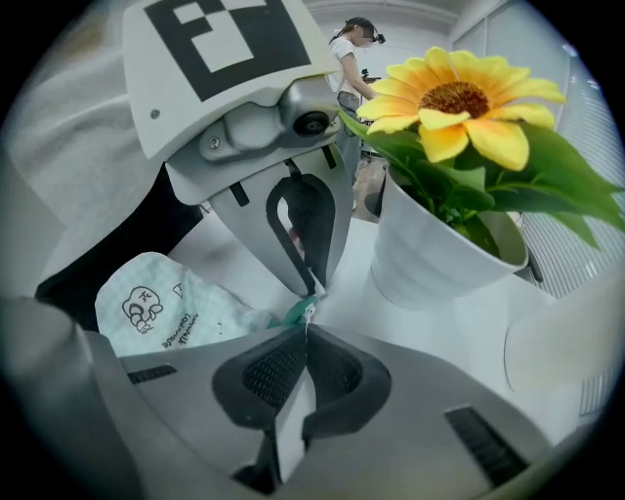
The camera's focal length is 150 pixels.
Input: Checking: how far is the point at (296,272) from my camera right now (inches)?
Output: The depth is 4.6 in.
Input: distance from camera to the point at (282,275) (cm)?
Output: The point at (282,275) sits about 11.5 cm away.
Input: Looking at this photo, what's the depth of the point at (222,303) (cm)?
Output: Roughly 11.2 cm.
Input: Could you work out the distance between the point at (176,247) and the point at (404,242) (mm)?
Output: 278 mm
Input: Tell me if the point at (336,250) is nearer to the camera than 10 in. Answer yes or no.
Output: Yes.
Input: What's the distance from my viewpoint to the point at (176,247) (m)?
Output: Its depth is about 0.181 m.
